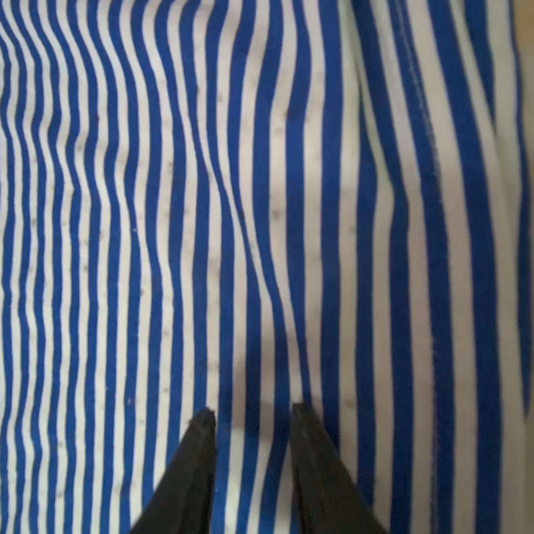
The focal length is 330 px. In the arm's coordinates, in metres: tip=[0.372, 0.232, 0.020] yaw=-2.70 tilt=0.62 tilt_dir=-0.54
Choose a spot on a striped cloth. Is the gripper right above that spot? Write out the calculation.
Striped cloth: pixel (148, 191)
Going straight down, the gripper lands at: (256, 423)
Error right in the image ≈ -0.038 m
Error up in the image ≈ 0.069 m
Image right, in the arm's axes = (cos(yaw), sin(yaw)) = (cos(-2.70), sin(-2.70)) = (-0.904, -0.427)
Image up, in the arm's axes = (-sin(yaw), cos(yaw)) = (0.427, -0.904)
Move = error right × image right + error up × image up = -0.038 × (-0.904, -0.427) + 0.069 × (0.427, -0.904) = (0.064, -0.046) m
Target = tip + move = (0.372, 0.232) + (0.064, -0.046) = (0.436, 0.186) m
Distance to move = √(0.064² + (-0.046)²) = 0.079 m
Lined up (within 0.02 m)? 0.079 ≥ 0.02, so no
